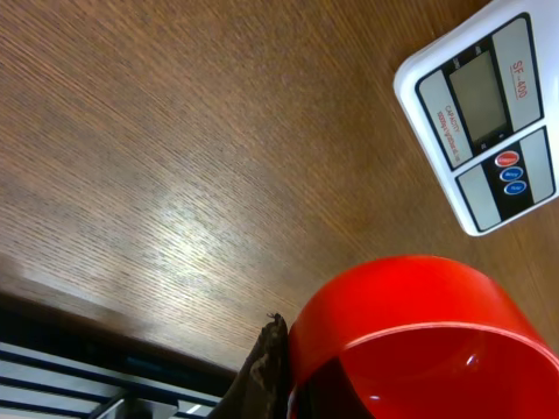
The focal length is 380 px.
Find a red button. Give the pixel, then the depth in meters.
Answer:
[508, 162], 0.216 meters

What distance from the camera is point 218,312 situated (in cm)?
25.6

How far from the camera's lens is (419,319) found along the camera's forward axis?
0.069 metres

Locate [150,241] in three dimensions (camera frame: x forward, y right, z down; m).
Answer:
(0.206, -0.068, 0.017)

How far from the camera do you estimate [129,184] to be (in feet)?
0.596

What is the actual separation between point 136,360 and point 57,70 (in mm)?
187

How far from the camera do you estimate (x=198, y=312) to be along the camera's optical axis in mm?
250

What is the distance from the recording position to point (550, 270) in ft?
1.167

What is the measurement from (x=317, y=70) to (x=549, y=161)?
160 millimetres

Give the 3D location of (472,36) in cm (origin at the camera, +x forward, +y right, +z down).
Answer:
(16.0, 8.5, -7.6)

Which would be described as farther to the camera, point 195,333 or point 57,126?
point 195,333

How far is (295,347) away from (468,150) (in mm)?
174

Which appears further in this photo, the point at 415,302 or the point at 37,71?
the point at 37,71

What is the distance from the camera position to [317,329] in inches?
2.98

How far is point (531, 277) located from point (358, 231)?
0.230m

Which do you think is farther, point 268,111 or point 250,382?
point 268,111

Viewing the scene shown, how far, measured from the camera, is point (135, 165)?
17.7cm

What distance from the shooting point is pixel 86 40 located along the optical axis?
0.142m

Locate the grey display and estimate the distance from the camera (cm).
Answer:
[476, 99], 18.3 cm
